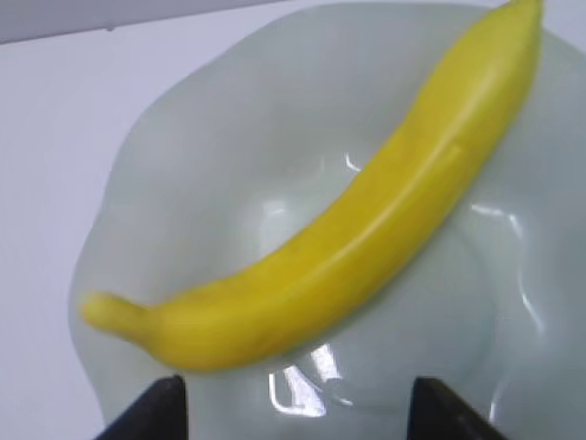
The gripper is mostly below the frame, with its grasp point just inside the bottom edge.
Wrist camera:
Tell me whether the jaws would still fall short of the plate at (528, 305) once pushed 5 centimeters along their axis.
yes
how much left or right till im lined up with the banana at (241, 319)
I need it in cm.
Just about 1.8 centimeters to the left.
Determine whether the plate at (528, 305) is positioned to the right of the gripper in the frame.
yes
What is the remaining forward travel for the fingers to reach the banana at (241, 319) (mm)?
92 millimeters forward.
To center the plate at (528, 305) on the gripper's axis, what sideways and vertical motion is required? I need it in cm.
You'd move 9.5 centimeters to the right and 2.5 centimeters down.
